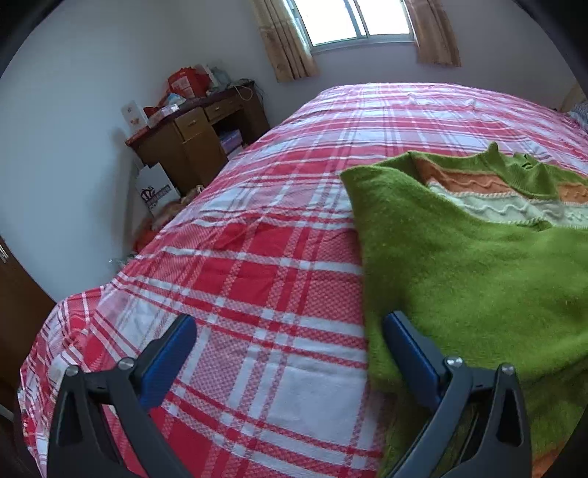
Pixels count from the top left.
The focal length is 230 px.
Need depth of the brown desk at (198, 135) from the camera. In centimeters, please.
125.5
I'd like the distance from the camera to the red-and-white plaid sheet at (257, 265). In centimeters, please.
16.5
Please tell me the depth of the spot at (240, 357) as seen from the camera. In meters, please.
0.119
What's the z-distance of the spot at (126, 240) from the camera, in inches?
52.7
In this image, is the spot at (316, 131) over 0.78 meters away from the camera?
no
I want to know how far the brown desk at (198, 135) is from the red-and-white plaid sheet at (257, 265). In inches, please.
56.8
